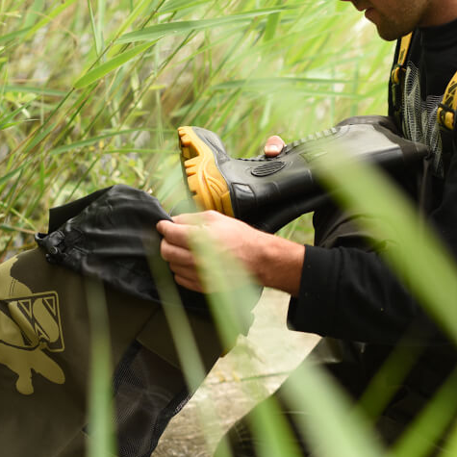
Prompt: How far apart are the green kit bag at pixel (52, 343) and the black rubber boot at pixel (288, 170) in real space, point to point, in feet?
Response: ~1.4 feet

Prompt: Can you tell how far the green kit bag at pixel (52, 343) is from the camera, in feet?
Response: ~4.1 feet

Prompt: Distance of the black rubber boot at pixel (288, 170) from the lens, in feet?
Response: ~4.1 feet

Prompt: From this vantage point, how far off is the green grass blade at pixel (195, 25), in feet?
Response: ~4.0 feet

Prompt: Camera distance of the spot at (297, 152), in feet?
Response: ~4.2 feet

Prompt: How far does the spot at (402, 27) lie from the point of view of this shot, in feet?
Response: ~4.3 feet

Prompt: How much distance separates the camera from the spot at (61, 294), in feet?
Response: ~4.1 feet

